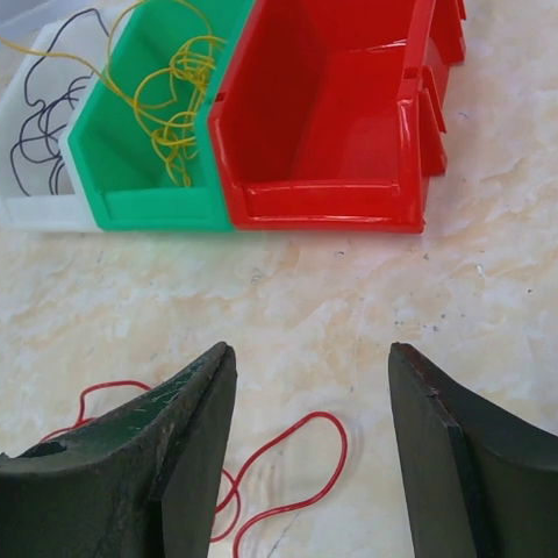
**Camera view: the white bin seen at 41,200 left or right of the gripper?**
left

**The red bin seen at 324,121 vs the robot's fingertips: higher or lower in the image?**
higher

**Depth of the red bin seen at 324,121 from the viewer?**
~14.1 in

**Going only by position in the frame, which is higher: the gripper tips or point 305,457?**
the gripper tips

